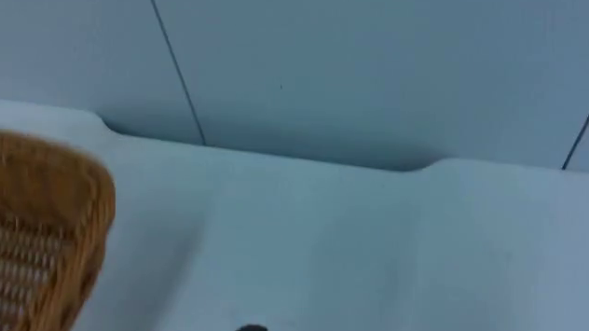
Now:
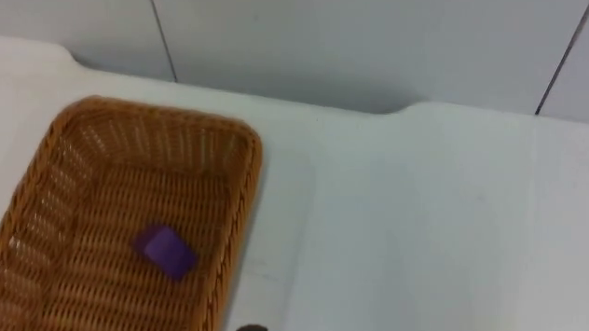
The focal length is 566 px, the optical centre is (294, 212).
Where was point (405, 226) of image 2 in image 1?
[433, 287]
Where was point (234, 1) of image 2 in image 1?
[258, 69]
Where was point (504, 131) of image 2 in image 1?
[531, 186]
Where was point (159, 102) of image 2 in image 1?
[187, 163]
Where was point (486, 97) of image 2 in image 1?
[512, 153]
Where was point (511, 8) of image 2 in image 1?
[533, 72]
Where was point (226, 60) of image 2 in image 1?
[251, 121]
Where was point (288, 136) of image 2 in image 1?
[313, 196]
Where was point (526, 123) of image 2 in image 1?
[553, 178]
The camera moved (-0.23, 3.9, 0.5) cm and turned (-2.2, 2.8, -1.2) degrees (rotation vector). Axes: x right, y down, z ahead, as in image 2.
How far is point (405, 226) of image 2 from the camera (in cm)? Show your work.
Match in image 1: (433, 287)
Lens distortion: small
Without the rotation = (433, 287) rotated by (2.2, -2.8, 1.2) degrees = (402, 267)
Shift in y = 267 − 226 = 41 px
Pixels from centre = 267 − 212 = 55 px
Depth = (focal length × move down − pixels from centre × move ahead) / shift = (566 × 3.9 − 55 × 0.5) / 41 = (2207.4 − 27.5) / 41 = 2179.9 / 41 = 53.2 cm
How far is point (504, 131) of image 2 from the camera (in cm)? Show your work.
Match in image 1: (531, 186)
Lens distortion: small
Without the rotation = (531, 186) rotated by (2.2, -2.8, 1.2) degrees = (500, 169)
Shift in y = 169 − 131 = 38 px
Pixels from centre = 169 − 212 = -43 px
Depth = (focal length × move down − pixels from centre × move ahead) / shift = (566 × 3.9 − (-43) × 0.5) / 38 = (2207.4 − (-21.5)) / 38 = 2228.9 / 38 = 58.7 cm
